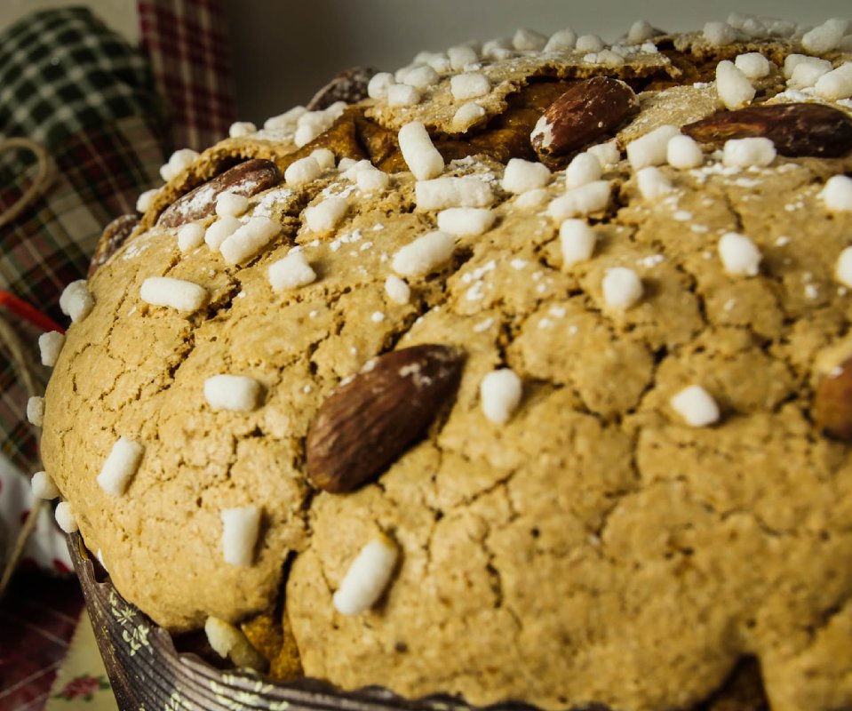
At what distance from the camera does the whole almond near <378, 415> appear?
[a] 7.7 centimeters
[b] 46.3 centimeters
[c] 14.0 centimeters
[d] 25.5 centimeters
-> [c]
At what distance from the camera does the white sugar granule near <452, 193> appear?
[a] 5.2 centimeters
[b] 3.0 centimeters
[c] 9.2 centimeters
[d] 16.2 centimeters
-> [d]
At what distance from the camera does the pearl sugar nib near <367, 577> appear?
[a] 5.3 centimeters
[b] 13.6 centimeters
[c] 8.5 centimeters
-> [b]
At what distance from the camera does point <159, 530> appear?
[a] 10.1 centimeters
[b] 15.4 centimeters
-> [b]
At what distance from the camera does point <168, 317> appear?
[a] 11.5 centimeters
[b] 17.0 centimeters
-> [b]
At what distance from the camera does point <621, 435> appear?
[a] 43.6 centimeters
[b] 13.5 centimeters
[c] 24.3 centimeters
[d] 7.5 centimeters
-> [b]
